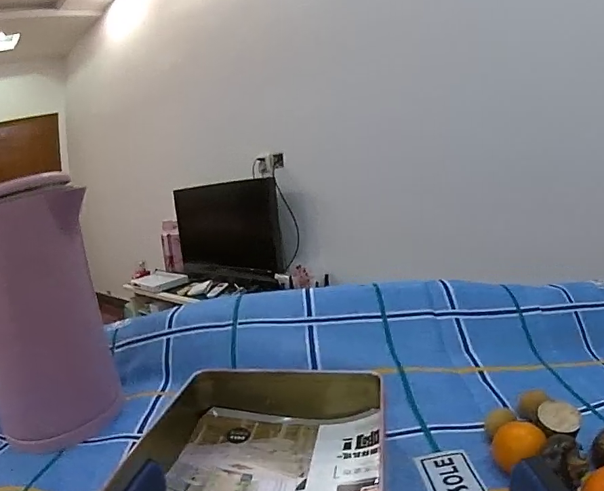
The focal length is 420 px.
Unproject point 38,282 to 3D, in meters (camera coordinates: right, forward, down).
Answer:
(-0.212, 0.286, 0.017)

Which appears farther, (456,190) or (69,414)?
(456,190)

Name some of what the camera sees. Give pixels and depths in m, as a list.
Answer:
- open tin (278, 488): 0.231 m

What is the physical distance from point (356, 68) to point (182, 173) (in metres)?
1.307

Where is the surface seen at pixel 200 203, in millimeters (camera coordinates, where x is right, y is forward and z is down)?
(-530, 2151, -234)

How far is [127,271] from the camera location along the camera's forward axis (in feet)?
10.398

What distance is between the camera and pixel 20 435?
0.279 m

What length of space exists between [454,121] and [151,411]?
139.6cm

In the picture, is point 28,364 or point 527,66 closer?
point 28,364

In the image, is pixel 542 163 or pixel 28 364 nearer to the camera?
pixel 28 364

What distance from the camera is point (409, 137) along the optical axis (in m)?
1.522

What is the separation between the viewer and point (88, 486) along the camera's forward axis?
234 mm

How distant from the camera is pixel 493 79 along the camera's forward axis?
1276 millimetres

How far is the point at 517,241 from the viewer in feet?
4.281

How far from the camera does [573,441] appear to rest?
18.9cm

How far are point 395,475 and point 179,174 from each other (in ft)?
8.137

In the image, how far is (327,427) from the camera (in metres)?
0.294

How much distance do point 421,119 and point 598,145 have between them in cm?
65.4
